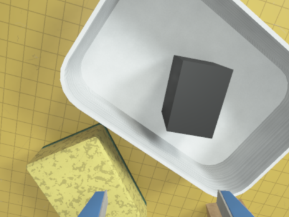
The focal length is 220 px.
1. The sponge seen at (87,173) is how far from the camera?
0.191 m
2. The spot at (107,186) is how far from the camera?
0.195 m
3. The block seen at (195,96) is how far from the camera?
0.159 m
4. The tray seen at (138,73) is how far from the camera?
0.199 m
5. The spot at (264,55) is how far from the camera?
0.196 m
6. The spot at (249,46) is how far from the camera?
0.194 m
